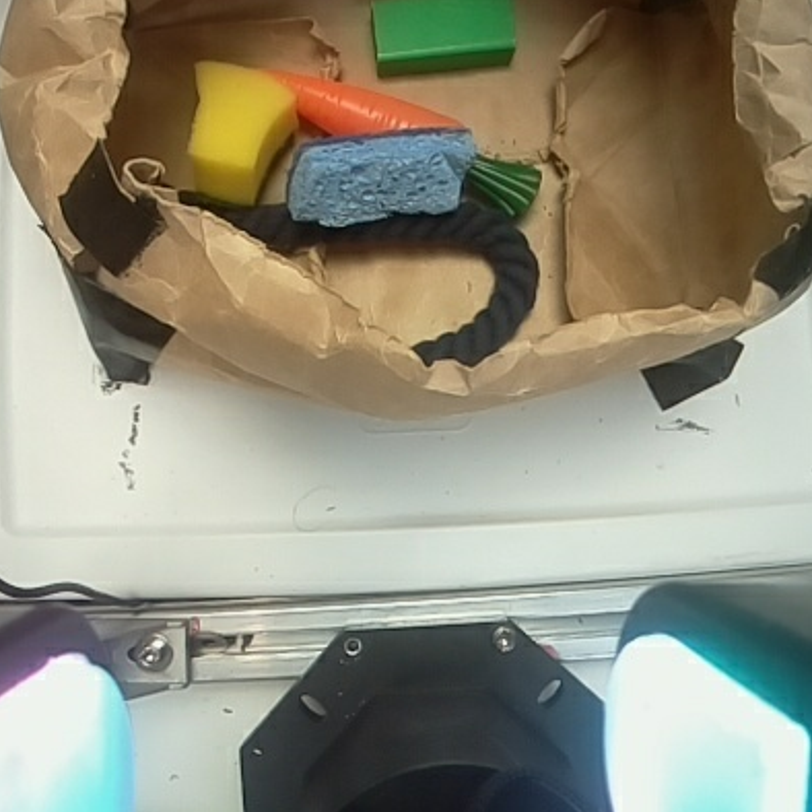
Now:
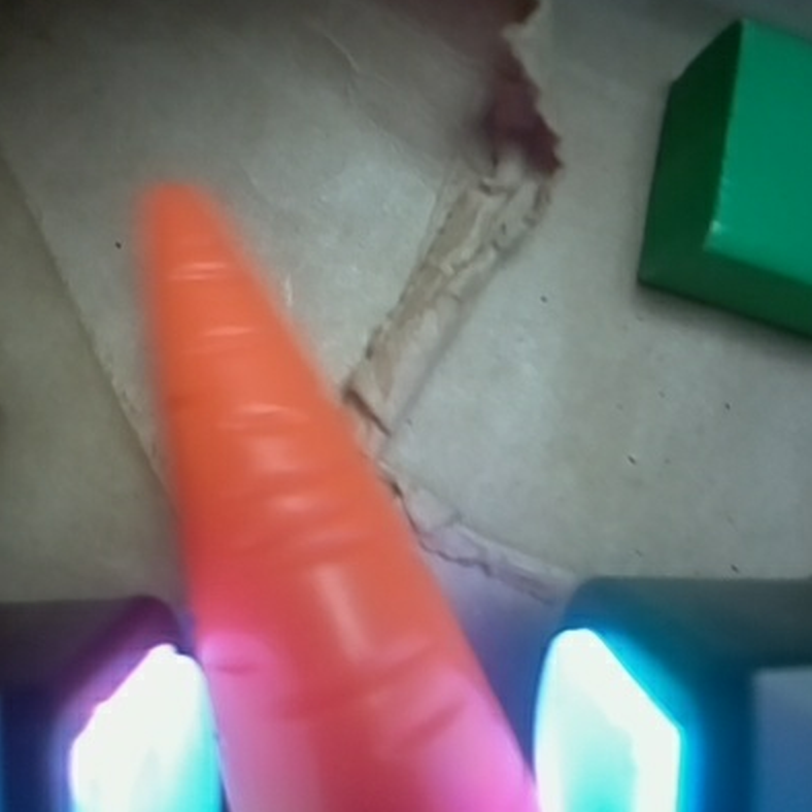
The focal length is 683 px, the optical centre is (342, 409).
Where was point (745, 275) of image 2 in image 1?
[393, 58]
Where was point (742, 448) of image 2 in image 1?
[420, 102]
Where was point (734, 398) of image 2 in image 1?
[413, 90]
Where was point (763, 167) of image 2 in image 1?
[385, 31]
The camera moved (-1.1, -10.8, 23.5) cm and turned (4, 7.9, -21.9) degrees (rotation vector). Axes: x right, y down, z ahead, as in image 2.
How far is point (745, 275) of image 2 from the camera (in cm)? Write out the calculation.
Match in image 1: (393, 58)
Lens distortion: too large to triangulate
Estimated depth: about 7.5 cm
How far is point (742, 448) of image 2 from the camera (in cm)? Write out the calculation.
Match in image 1: (420, 102)
Lens distortion: too large to triangulate
Estimated depth: about 8.3 cm
